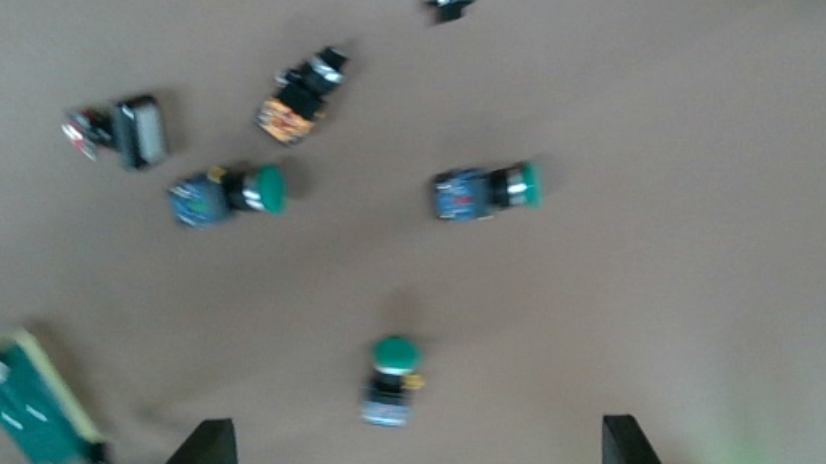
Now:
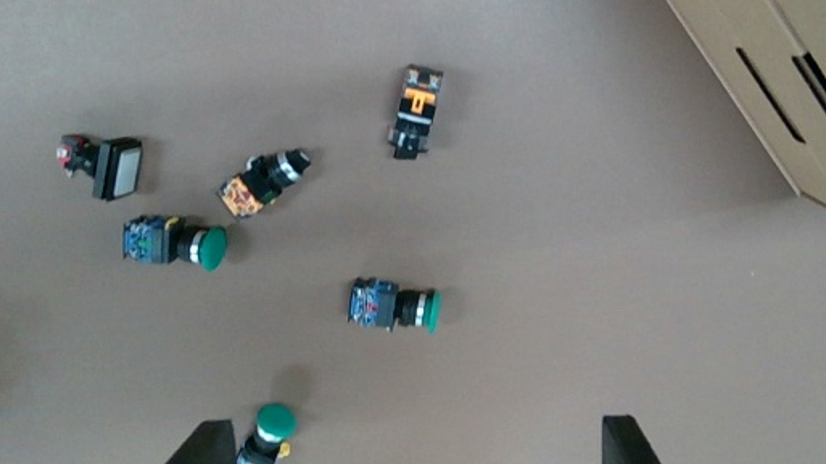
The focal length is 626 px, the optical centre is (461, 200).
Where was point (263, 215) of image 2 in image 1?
[314, 133]
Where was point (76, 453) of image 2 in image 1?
hidden
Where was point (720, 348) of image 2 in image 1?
out of view
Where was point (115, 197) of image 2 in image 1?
[147, 164]
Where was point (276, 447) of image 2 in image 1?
[404, 381]
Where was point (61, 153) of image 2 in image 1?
[73, 134]
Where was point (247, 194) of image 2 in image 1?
[290, 114]
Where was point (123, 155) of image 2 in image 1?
[139, 116]
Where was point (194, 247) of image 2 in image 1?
[249, 193]
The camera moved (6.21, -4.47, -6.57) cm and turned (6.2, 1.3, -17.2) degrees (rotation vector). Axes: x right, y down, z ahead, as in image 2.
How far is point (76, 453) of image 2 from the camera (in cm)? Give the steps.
In image 1: hidden, so can't triangulate
Estimated depth ≈ 61.9 cm
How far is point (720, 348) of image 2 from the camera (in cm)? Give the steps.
In image 1: out of view, so can't triangulate
Estimated depth ≈ 59.4 cm
